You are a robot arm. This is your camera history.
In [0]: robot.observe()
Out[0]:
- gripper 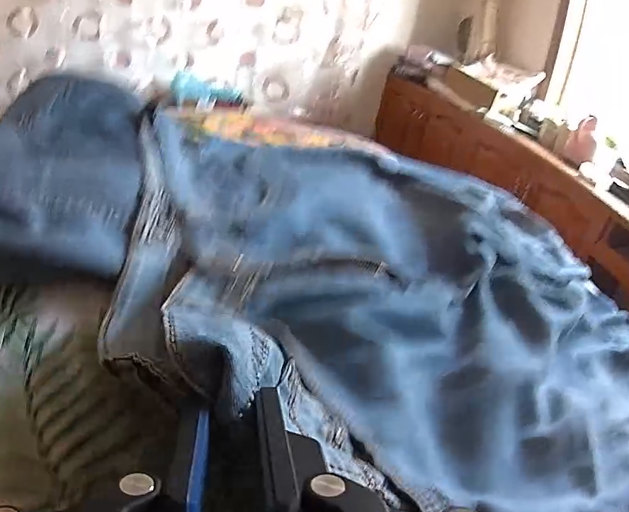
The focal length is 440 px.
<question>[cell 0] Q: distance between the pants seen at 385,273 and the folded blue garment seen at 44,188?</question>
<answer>Approx. 232 millimetres</answer>
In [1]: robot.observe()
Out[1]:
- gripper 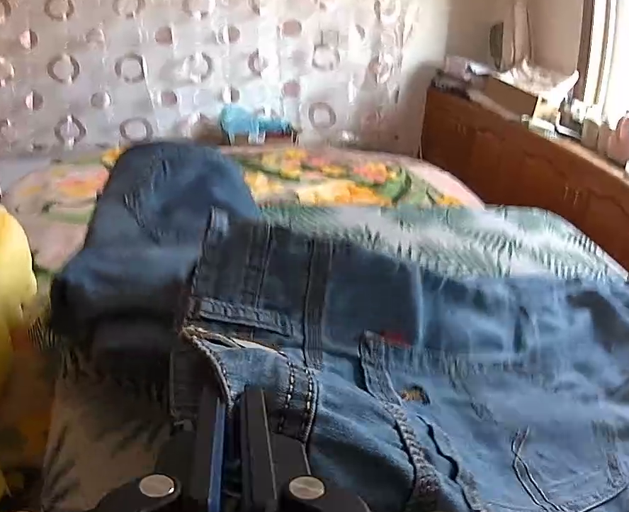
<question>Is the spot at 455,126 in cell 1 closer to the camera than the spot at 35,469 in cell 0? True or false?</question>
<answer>False</answer>
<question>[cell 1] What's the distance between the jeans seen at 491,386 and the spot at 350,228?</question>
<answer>Approx. 249 millimetres</answer>
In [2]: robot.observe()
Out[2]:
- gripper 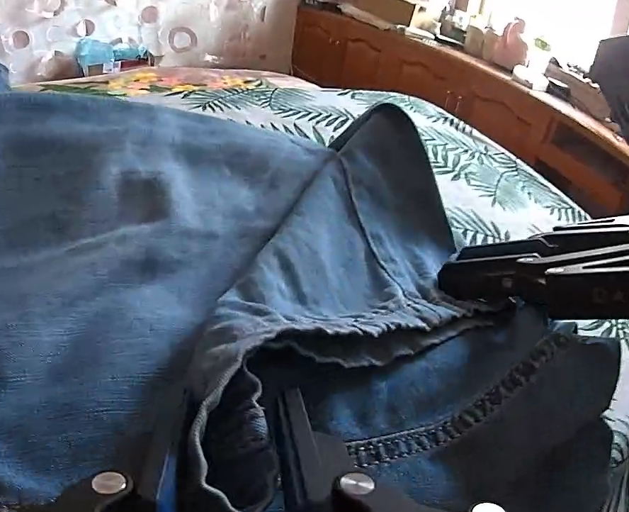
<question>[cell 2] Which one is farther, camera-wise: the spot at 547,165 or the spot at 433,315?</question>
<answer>The spot at 547,165</answer>
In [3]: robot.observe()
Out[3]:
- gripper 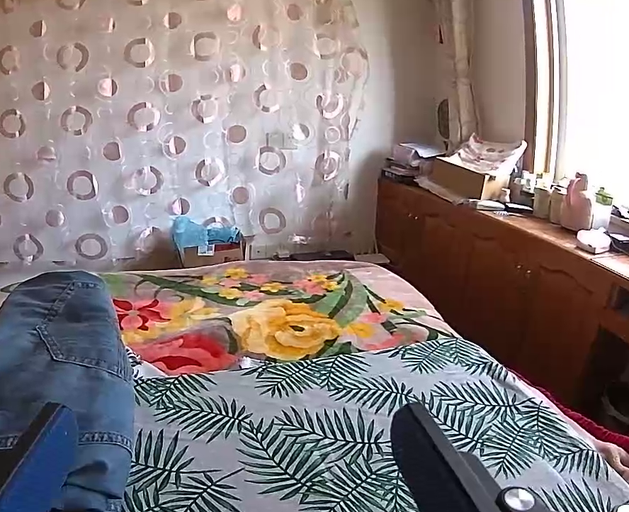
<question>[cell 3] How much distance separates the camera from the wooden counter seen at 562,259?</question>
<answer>Approx. 1354 millimetres</answer>
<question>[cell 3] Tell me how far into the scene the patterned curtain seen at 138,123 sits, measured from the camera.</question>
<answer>Approx. 1822 millimetres</answer>
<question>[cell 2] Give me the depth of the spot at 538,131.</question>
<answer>Approx. 1235 millimetres</answer>
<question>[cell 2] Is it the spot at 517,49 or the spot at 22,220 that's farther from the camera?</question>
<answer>The spot at 517,49</answer>
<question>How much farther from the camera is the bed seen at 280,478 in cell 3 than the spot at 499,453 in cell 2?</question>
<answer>230 millimetres</answer>
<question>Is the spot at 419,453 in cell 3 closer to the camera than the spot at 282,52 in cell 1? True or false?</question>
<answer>True</answer>
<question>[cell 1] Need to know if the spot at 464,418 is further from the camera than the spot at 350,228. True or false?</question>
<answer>False</answer>
